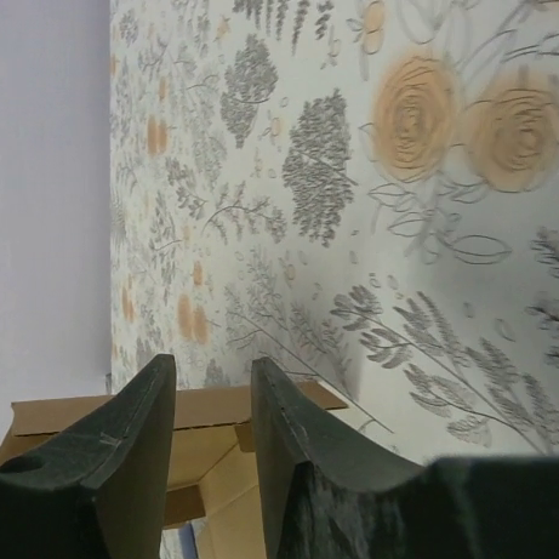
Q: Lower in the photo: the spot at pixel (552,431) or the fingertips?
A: The spot at pixel (552,431).
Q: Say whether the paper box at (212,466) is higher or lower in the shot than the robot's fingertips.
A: Lower.
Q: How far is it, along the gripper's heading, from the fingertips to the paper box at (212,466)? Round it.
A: About 3 inches.
